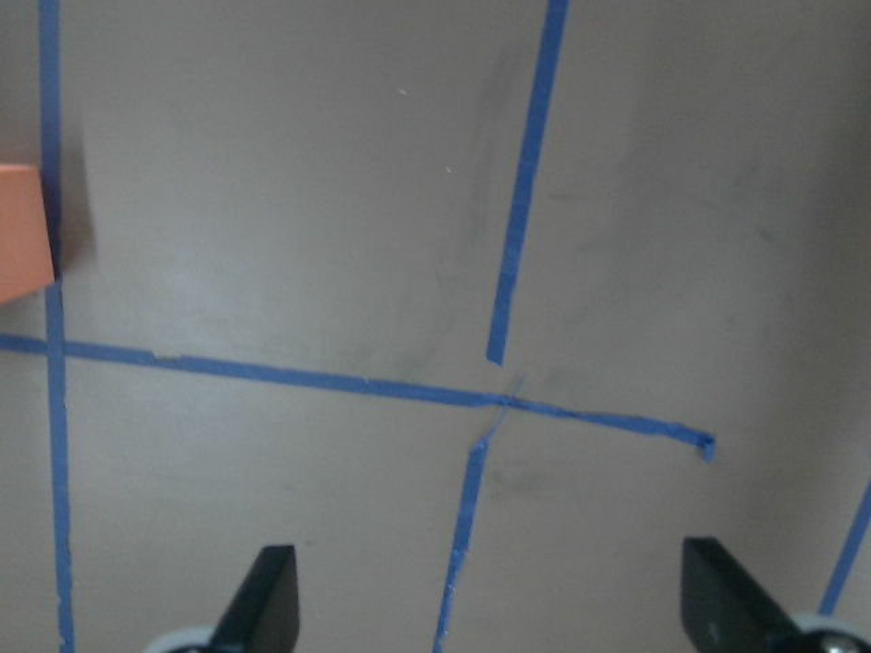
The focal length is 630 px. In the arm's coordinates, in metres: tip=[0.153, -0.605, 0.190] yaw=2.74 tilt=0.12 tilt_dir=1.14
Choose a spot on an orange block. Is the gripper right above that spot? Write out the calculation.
Orange block: pixel (25, 255)
Where the gripper would land: (462, 354)
Error right in the image ≈ -0.219 m
Error up in the image ≈ 0.063 m
Image right, in the arm's axes = (cos(yaw), sin(yaw)) = (cos(2.74), sin(2.74)) = (-0.920, 0.391)
Image up, in the arm's axes = (-sin(yaw), cos(yaw)) = (-0.391, -0.920)
Move = error right · image right + error up · image up = -0.219 · (-0.920, 0.391) + 0.063 · (-0.391, -0.920) = (0.177, -0.144) m
New position = tip + move = (0.153, -0.605) + (0.177, -0.144) = (0.330, -0.749) m
Length of the move = √(0.177² + (-0.144)²) = 0.228 m
Lined up (within 0.02 m)? 0.228 ≥ 0.02, so no
